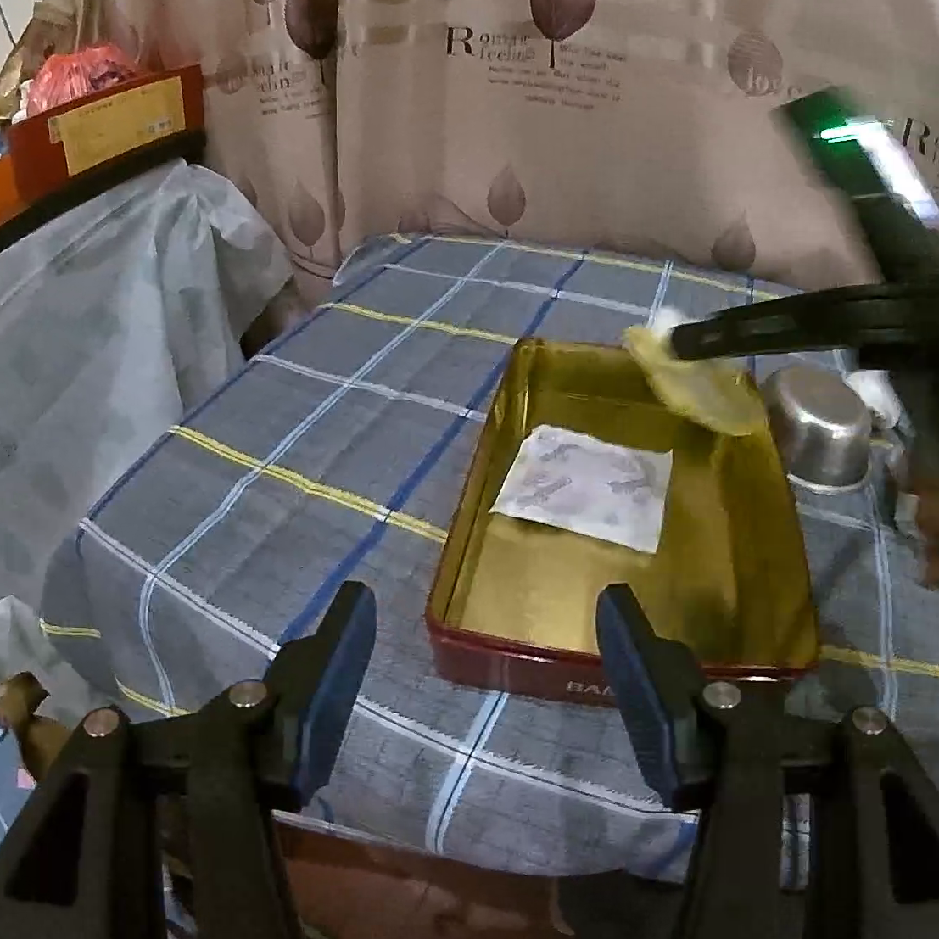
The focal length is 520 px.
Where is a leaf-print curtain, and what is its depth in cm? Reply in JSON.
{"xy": [578, 80], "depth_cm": 45.4}
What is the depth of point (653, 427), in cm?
36.1
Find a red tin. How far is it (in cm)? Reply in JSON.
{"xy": [535, 674], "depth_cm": 20.6}
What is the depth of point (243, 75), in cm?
59.6
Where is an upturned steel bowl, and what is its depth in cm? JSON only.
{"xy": [819, 419], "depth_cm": 31.5}
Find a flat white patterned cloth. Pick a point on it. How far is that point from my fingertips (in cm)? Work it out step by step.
Where the fingertips would meet: pixel (482, 587), depth ≈ 13.1 cm
Flat white patterned cloth: pixel (586, 483), depth ≈ 30.3 cm
Ahead = object depth − fingertip depth = 30.3 − 13.1 = 17.2 cm
Right of the fingertips ≈ 6.1 cm
Down from the fingertips ≈ -1.7 cm
Distance = √(ahead² + right² + down²) = √(17.2² + 6.1² + (-1.7)²) = 18.3 cm
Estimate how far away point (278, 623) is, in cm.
24.5
